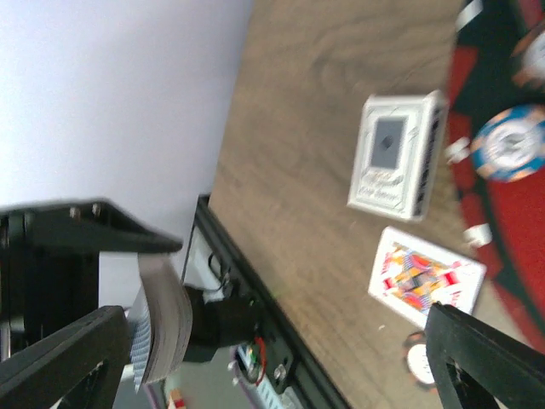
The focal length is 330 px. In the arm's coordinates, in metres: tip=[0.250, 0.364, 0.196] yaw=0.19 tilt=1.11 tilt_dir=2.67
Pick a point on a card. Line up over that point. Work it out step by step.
Card: at (415, 274)
Going straight down, the gripper lands at: (541, 290)
Gap right in the image ~ -0.081 m
Gap up in the image ~ 0.004 m
Image right, in the arm's axes = (cos(yaw), sin(yaw)) = (cos(0.19), sin(0.19)) = (0.982, 0.189)
Image up, in the arm's axes = (-sin(yaw), cos(yaw)) = (-0.189, 0.982)
Move = gap right * image right + gap up * image up = -0.081 * (0.982, 0.189) + 0.004 * (-0.189, 0.982) = (-0.080, -0.011) m
New position = tip + move = (0.250, 0.364) + (-0.080, -0.011) = (0.170, 0.353) m
Distance to move = sqrt((-0.080)**2 + (-0.011)**2) = 0.081 m
Lined up before moving (within 0.02 m)? 0.081 >= 0.02, so no
